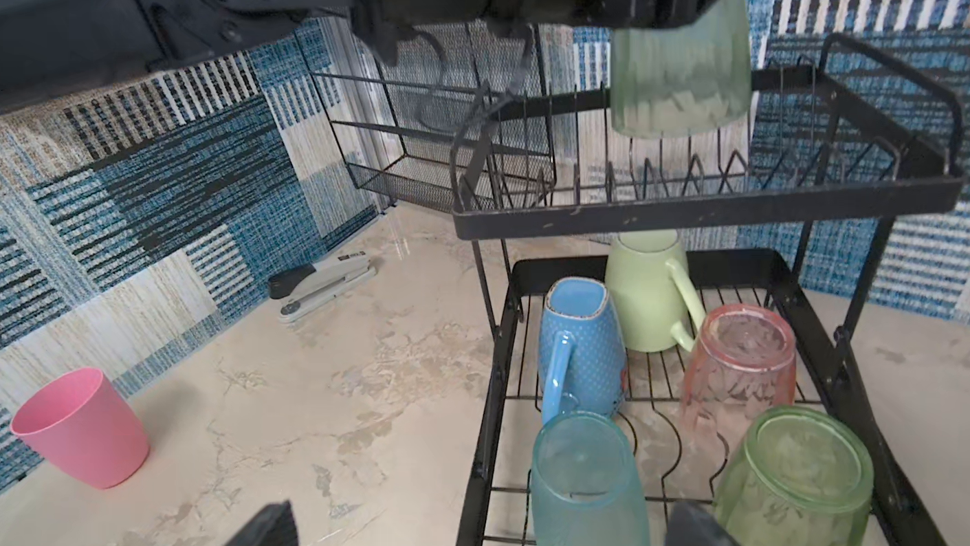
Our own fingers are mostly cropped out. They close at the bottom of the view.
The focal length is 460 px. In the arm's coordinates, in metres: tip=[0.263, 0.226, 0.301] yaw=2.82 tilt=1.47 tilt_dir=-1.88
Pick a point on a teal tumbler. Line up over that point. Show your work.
Teal tumbler: at (587, 520)
Going straight down, the gripper lands: below the picture
Offset right in the picture ≈ 0.032 m
Offset up in the picture ≈ 0.097 m
Picture right, in the arm's axes = (cos(yaw), sin(yaw)) = (cos(2.82), sin(2.82)) = (-0.949, 0.316)
Picture up, in the arm's axes = (-sin(yaw), cos(yaw)) = (-0.316, -0.949)
Move = offset right · picture right + offset up · picture up = 0.032 · (-0.949, 0.316) + 0.097 · (-0.316, -0.949) = (-0.061, -0.082) m
Target = tip + move = (0.263, 0.226) + (-0.061, -0.082) = (0.202, 0.144) m
Distance to move = √((-0.061)² + (-0.082)²) = 0.102 m
Lined up before moving (within 0.02 m)? 0.102 ≥ 0.02, so no
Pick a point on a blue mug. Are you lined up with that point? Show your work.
Blue mug: at (583, 342)
Going straight down, the gripper lands: below the picture
Offset right in the picture ≈ 0.056 m
Offset up in the picture ≈ 0.239 m
Picture right, in the arm's axes = (cos(yaw), sin(yaw)) = (cos(2.82), sin(2.82)) = (-0.949, 0.316)
Picture up, in the arm's axes = (-sin(yaw), cos(yaw)) = (-0.316, -0.949)
Move = offset right · picture right + offset up · picture up = 0.056 · (-0.949, 0.316) + 0.239 · (-0.316, -0.949) = (-0.129, -0.209) m
Target = tip + move = (0.263, 0.226) + (-0.129, -0.209) = (0.134, 0.017) m
Distance to move = √((-0.129)² + (-0.209)²) = 0.246 m
Lined up (within 0.02 m)? 0.246 ≥ 0.02, so no
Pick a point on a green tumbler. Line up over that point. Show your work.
Green tumbler: at (798, 500)
Going straight down, the gripper lands: below the picture
Offset right in the picture ≈ 0.152 m
Offset up in the picture ≈ 0.106 m
Picture right, in the arm's axes = (cos(yaw), sin(yaw)) = (cos(2.82), sin(2.82)) = (-0.949, 0.316)
Picture up, in the arm's axes = (-sin(yaw), cos(yaw)) = (-0.316, -0.949)
Move = offset right · picture right + offset up · picture up = 0.152 · (-0.949, 0.316) + 0.106 · (-0.316, -0.949) = (-0.178, -0.053) m
Target = tip + move = (0.263, 0.226) + (-0.178, -0.053) = (0.085, 0.173) m
Distance to move = √((-0.178)² + (-0.053)²) = 0.186 m
Lined up before moving (within 0.02 m)? 0.186 ≥ 0.02, so no
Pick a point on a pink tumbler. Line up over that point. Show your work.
Pink tumbler: at (742, 364)
Going straight down, the gripper lands: below the picture
Offset right in the picture ≈ 0.163 m
Offset up in the picture ≈ 0.200 m
Picture right, in the arm's axes = (cos(yaw), sin(yaw)) = (cos(2.82), sin(2.82)) = (-0.949, 0.316)
Picture up, in the arm's axes = (-sin(yaw), cos(yaw)) = (-0.316, -0.949)
Move = offset right · picture right + offset up · picture up = 0.163 · (-0.949, 0.316) + 0.200 · (-0.316, -0.949) = (-0.218, -0.138) m
Target = tip + move = (0.263, 0.226) + (-0.218, -0.138) = (0.045, 0.088) m
Distance to move = √((-0.218)² + (-0.138)²) = 0.258 m
Lined up before moving (within 0.02 m)? 0.258 ≥ 0.02, so no
